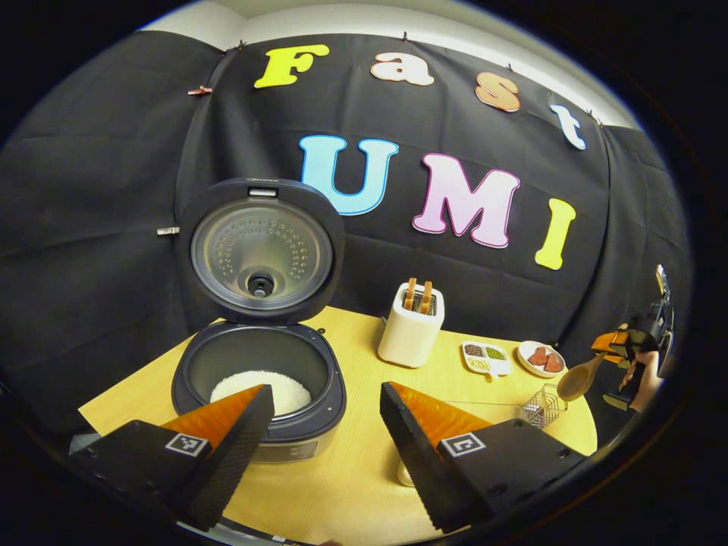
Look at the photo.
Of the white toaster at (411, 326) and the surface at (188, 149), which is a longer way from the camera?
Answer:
surface at (188, 149)
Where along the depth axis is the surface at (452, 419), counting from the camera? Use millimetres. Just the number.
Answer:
90
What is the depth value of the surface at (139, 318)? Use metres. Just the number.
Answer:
0.612
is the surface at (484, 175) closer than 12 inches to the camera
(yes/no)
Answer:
No
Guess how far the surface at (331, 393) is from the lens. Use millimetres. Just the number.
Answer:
270
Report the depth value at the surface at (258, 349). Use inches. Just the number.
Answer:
14.3
